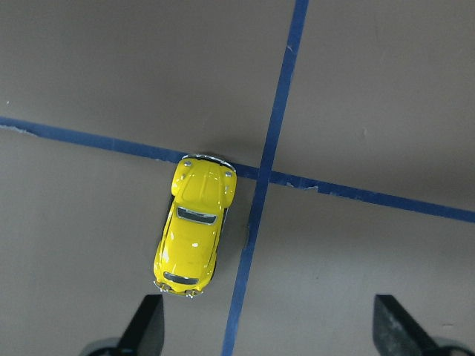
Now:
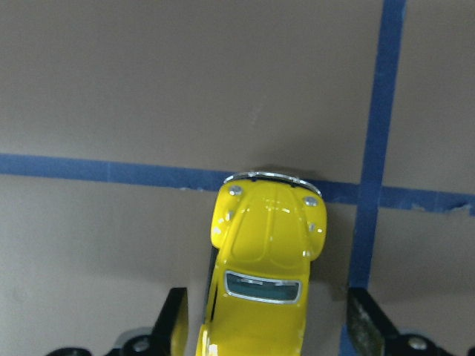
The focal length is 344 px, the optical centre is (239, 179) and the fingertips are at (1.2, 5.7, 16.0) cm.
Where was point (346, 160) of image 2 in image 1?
[253, 153]
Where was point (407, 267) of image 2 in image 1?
[281, 218]
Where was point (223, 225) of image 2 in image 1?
[178, 182]
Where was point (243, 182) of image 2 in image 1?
[193, 159]
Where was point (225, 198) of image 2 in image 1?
[181, 167]
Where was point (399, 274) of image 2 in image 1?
[276, 221]
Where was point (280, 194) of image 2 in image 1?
[212, 168]
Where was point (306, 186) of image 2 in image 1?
[228, 166]
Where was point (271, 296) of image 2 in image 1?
[200, 221]
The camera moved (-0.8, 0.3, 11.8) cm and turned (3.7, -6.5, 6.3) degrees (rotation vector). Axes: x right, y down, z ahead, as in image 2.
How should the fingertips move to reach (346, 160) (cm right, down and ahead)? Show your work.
Match in image 1: (253, 153)
Lens distortion: small
With the camera's turn undone = (253, 153) rotated by (-3.7, 6.5, -6.3) degrees = (291, 172)
Shift in x = 291 - 346 = -55 px
Pixels from centre = 291 - 239 = 52 px
Depth = (focal length * move right - pixels from centre * move ahead) / shift = (344 * (-0.8) - 52 * 11.8) / (-55) = (-275.2 - 613.6) / (-55) = -888.8 / (-55) = 16.2 cm
Right of the camera = (x - centre x) * depth / focal length = (346 - 239) * 16.2 / 344 = 5.0 cm
Down from the camera = (y - centre y) * depth / focal length = (160 - 179) * 16.2 / 344 = -0.9 cm
From the fingertips = (right, down, depth) - fingertips = (5.0, -0.9, 16.2) - (1.2, 5.7, 16.0) = (3.8, -6.6, 0.2) cm
Between the fingers? no
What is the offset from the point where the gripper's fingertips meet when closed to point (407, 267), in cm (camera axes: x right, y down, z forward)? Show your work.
Match in image 1: (281, 218)
Lens distortion: small
With the camera's turn undone = (281, 218) rotated by (-3.7, 6.5, -6.3) degrees = (327, 235)
Shift in x = 327 - 407 = -80 px
Pixels from centre = 327 - 239 = 88 px
Depth = (focal length * move right - pixels from centre * move ahead) / shift = (344 * (-0.8) - 88 * 11.8) / (-80) = (-275.2 - 1038.4) / (-80) = -1313.6 / (-80) = 16.4 cm
Right of the camera = (x - centre x) * depth / focal length = (407 - 239) * 16.4 / 344 = 8.0 cm
Down from the camera = (y - centre y) * depth / focal length = (267 - 179) * 16.4 / 344 = 4.2 cm
From the fingertips = (right, down, depth) - fingertips = (8.0, 4.2, 16.4) - (1.2, 5.7, 16.0) = (6.8, -1.5, 0.4) cm
Between the fingers? no
